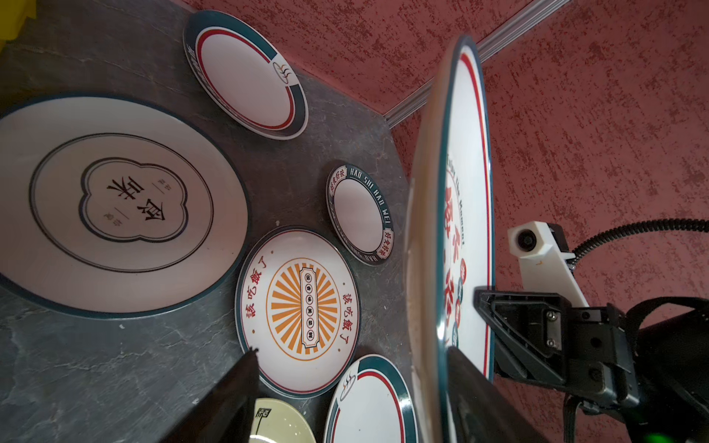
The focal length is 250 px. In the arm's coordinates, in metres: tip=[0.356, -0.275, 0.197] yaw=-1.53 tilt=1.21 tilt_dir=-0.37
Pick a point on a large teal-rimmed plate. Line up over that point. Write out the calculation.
Large teal-rimmed plate: at (434, 319)
Spot straight below the gripper: (349, 364)
Offset right in the picture: about -0.007 m (measured parallel to the ground, though from here the point appears right of the landing spot)
Offset up in the picture: about 0.008 m
Picture right, in the arm's axes = (cos(yaw), sin(yaw)) = (cos(-1.53), sin(-1.53)) = (0.041, -0.999)
Picture up, in the arm's axes = (-sin(yaw), cos(yaw)) = (0.999, 0.041)
Move = offset right * picture right + offset up * picture up = -0.007 * (0.041, -0.999) + 0.008 * (0.999, 0.041) = (0.008, 0.007) m
Goal = tip + move = (0.356, -0.275) + (0.008, 0.007) = (0.364, -0.268) m
Distance to move = sqrt(0.008^2 + 0.007^2) = 0.011 m
Lined up before the move (within 0.02 m)? 0.011 < 0.02, so yes
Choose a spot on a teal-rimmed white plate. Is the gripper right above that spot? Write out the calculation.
Teal-rimmed white plate: at (370, 414)
Spot straight below the gripper: (349, 364)
Offset right in the picture: about 0.237 m
Offset up in the picture: about -0.033 m
Picture right, in the arm's axes = (cos(yaw), sin(yaw)) = (cos(-1.53), sin(-1.53)) = (0.041, -0.999)
Picture up, in the arm's axes = (-sin(yaw), cos(yaw)) = (0.999, 0.041)
Move = offset right * picture right + offset up * picture up = 0.237 * (0.041, -0.999) + (-0.033) * (0.999, 0.041) = (-0.023, -0.238) m
Goal = tip + move = (0.356, -0.275) + (-0.023, -0.238) = (0.333, -0.513) m
Distance to move = sqrt((-0.023)^2 + (-0.238)^2) = 0.239 m
Lined up (within 0.02 m)? 0.239 >= 0.02, so no
